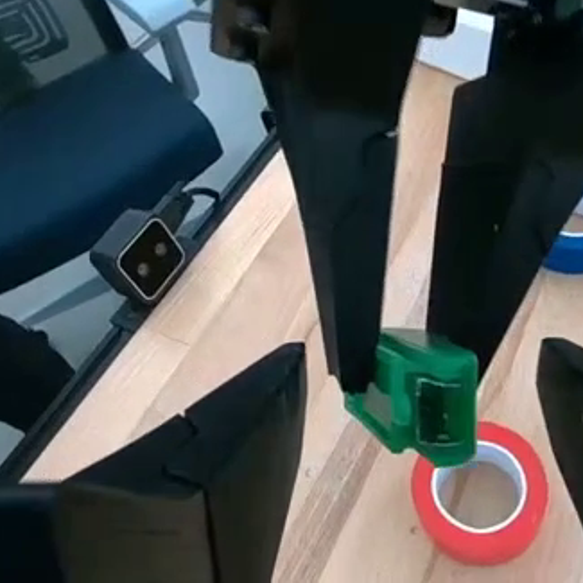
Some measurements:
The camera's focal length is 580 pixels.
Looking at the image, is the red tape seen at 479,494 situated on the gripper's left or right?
right
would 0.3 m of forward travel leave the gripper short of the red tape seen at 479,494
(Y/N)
N
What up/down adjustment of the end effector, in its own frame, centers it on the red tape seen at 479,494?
0.149 m down
